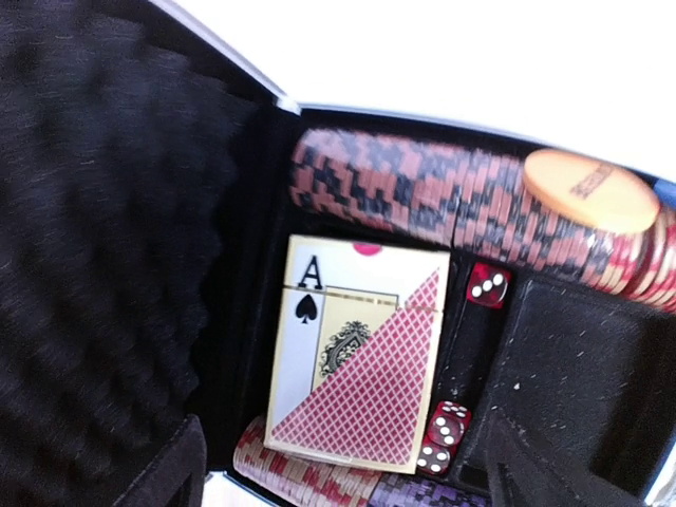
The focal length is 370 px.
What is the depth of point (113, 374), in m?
0.117
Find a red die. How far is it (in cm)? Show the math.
Location: (489, 280)
Endpoints: (482, 304), (493, 266)
Size in the image = √((493 - 482)² + (304 - 266)²) = 40 px
True size ≈ 1.6 cm
Distance from the camera = focal length · true size / size in the image = 370 · 1.6 / 40 = 14.8 cm
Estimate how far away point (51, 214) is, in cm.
8.0
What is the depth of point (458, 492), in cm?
13.8
